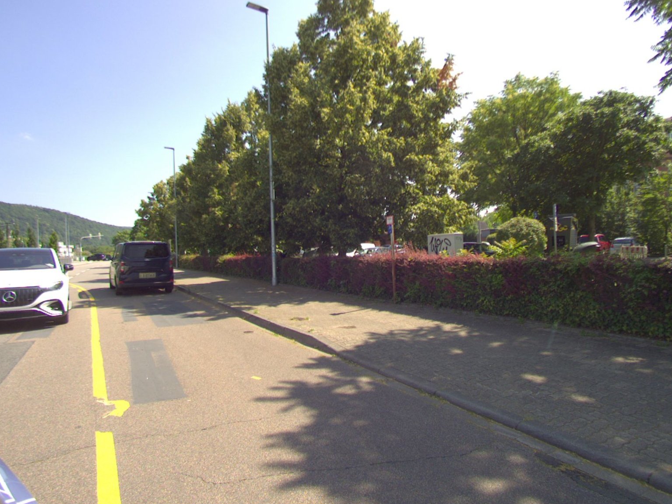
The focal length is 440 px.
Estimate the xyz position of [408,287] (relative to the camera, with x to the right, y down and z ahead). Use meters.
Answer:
(1.65, 0.78, 10.00)

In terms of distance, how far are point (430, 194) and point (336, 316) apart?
28.3 ft

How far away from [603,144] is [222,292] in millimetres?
17433

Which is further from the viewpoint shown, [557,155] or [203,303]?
[557,155]

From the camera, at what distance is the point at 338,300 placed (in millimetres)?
11454

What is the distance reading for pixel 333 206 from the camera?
1412cm

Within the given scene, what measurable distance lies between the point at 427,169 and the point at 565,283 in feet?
27.8

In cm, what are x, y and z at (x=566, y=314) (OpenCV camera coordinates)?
(361, 96, 685)

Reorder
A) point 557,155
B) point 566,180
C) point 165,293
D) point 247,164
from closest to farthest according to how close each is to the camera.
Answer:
point 165,293 → point 247,164 → point 557,155 → point 566,180

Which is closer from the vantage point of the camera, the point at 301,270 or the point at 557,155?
the point at 301,270

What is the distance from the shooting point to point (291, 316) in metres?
9.59

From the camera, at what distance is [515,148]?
25752 mm

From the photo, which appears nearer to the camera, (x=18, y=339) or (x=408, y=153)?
(x=18, y=339)

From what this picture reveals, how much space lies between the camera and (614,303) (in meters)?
6.24

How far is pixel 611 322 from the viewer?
631 centimetres

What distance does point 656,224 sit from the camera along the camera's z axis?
99.5ft

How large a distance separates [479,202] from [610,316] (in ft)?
64.3

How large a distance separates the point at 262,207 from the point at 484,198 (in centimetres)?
1387

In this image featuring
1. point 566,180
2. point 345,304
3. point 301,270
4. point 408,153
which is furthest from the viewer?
point 566,180

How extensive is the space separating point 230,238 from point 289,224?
35.3ft

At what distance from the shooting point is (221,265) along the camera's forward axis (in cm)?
2364

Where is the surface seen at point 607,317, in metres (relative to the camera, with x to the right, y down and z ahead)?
(3.92, 0.92, 6.31)

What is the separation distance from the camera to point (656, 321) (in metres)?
5.79
